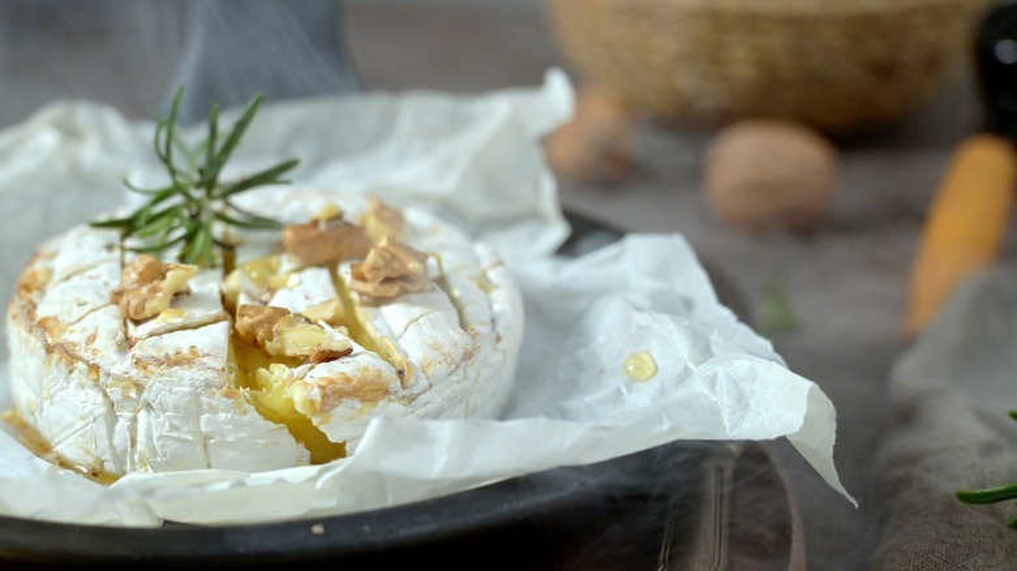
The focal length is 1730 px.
* **distance from the whole walnut in shell located at x=771, y=175 to the crushed walnut located at x=288, y=334:** 9.5 in.
* **nearer of the crushed walnut located at x=288, y=334 and pixel x=865, y=321:** The crushed walnut located at x=288, y=334.
* **sensor-to-rosemary sprig located at x=196, y=192 distance:** 16.3 in.
